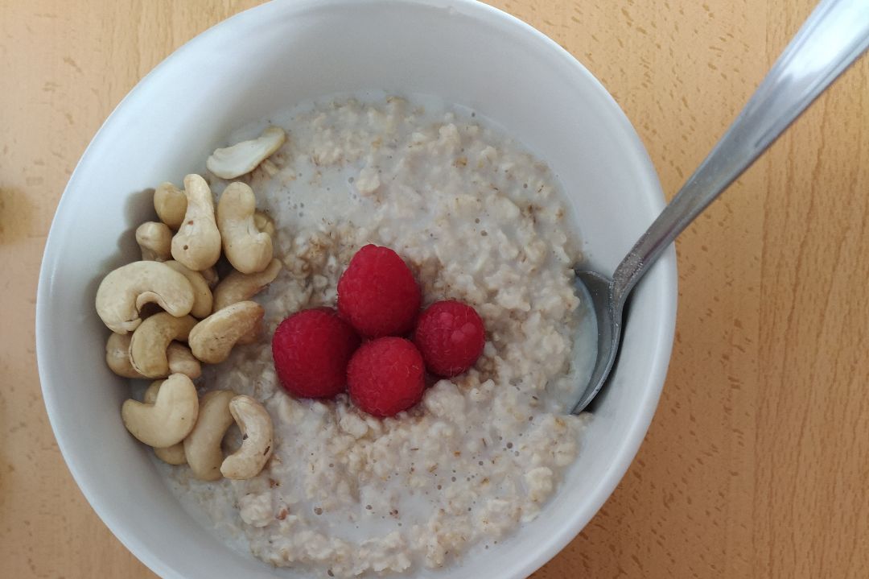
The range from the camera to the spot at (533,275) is 0.299 m.
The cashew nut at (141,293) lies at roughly 0.283 m from the camera.
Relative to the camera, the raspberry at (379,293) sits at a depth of 0.285 m.
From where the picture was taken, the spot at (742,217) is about 0.309 m away.
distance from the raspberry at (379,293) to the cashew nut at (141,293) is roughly 0.058 m
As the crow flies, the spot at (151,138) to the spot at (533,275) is 0.102 m.
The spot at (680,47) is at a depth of 0.316 m.
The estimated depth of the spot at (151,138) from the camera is 0.293 m.
